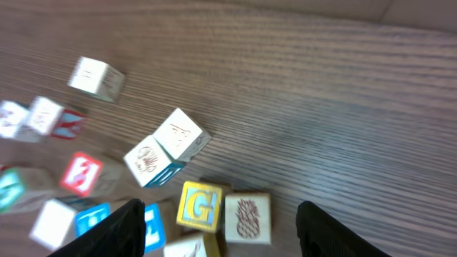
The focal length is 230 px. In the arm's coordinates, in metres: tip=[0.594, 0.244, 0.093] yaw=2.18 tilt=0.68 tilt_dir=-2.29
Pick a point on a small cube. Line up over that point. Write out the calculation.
Small cube: at (248, 218)
Going straight down, the gripper lands at: (244, 200)
Error right in the picture ≈ 0.001 m
Error up in the picture ≈ -0.012 m
Picture right, in the arm's axes = (cos(yaw), sin(yaw)) = (cos(2.18), sin(2.18)) = (-0.572, 0.820)
Picture up, in the arm's axes = (-sin(yaw), cos(yaw)) = (-0.820, -0.572)
Move = error right × picture right + error up × picture up = 0.001 × (-0.572, 0.820) + (-0.012) × (-0.820, -0.572) = (0.009, 0.008) m
Goal = tip + move = (0.594, 0.244) + (0.009, 0.008) = (0.603, 0.252) m
Distance to move = √(0.009² + 0.008²) = 0.012 m
Lined up to begin with (within 0.02 m)? 0.012 < 0.02, so yes
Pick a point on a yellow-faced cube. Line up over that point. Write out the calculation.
Yellow-faced cube: at (198, 213)
Going straight down, the gripper lands at: (244, 200)
Error right in the picture ≈ -0.033 m
Error up in the picture ≈ -0.010 m
Picture right, in the arm's axes = (cos(yaw), sin(yaw)) = (cos(2.18), sin(2.18)) = (-0.572, 0.820)
Picture up, in the arm's axes = (-sin(yaw), cos(yaw)) = (-0.820, -0.572)
Move = error right × picture right + error up × picture up = -0.033 × (-0.572, 0.820) + (-0.010) × (-0.820, -0.572) = (0.027, -0.021) m
Goal = tip + move = (0.594, 0.244) + (0.027, -0.021) = (0.621, 0.223) m
Distance to move = √(0.027² + (-0.021)²) = 0.034 m
Lined up to begin with (within 0.02 m)? 0.034 ≥ 0.02, so no
